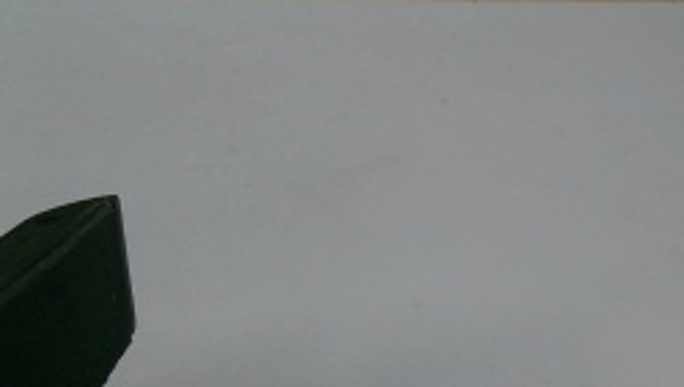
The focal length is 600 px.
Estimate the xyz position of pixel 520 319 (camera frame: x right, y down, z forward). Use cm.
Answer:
(6.9, 4.8, 22.3)

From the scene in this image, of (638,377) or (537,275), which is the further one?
(537,275)

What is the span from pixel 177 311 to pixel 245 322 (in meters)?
0.023

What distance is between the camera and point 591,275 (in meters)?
0.247

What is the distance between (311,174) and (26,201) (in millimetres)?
109

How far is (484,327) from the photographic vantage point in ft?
0.715

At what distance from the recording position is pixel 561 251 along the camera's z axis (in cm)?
25.5

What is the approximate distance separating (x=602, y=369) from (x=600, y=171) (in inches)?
4.83

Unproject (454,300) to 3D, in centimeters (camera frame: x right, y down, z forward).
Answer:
(4.3, 4.1, 22.5)

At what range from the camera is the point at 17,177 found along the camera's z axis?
0.232 metres

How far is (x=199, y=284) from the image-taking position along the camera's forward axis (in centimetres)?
21.1

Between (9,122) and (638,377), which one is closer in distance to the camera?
(638,377)

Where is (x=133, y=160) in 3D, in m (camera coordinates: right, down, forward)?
(-0.084, -0.013, 0.249)

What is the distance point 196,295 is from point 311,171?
0.080m

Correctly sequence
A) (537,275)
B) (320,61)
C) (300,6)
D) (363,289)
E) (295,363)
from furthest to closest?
1. (300,6)
2. (320,61)
3. (537,275)
4. (363,289)
5. (295,363)

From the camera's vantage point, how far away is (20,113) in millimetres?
257

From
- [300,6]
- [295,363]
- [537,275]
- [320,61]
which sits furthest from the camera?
[300,6]

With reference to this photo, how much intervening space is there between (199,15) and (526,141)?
19.2 cm

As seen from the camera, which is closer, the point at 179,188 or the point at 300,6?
the point at 179,188

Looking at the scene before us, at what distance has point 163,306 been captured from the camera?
0.202 metres

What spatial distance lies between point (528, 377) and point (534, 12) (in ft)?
1.000

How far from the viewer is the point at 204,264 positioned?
0.713 feet

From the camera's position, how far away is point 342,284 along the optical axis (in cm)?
22.2
